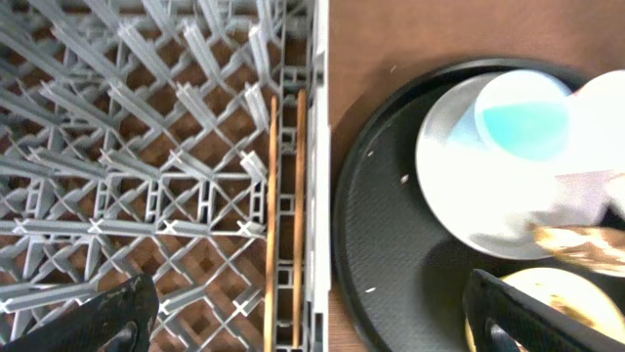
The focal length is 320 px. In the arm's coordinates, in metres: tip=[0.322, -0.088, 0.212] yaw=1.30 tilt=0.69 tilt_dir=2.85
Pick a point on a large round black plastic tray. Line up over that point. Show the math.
Large round black plastic tray: at (404, 264)
Where the gripper would land: (309, 269)
Gap right in the image ≈ 0.093 m
Gap up in the image ≈ 0.001 m
Image right, in the arm's axes = (cos(yaw), sin(yaw)) = (cos(1.30), sin(1.30)) = (0.267, 0.964)
Image up, in the arm's axes = (-sin(yaw), cos(yaw)) = (-0.964, 0.267)
Move = gap right × image right + gap up × image up = 0.093 × (0.267, 0.964) + 0.001 × (-0.964, 0.267) = (0.024, 0.090) m
New position = tip + move = (0.322, -0.088) + (0.024, 0.090) = (0.346, 0.002) m
Distance to move = √(0.024² + 0.090²) = 0.093 m
Lined up to begin with (within 0.02 m)? 0.093 ≥ 0.02, so no
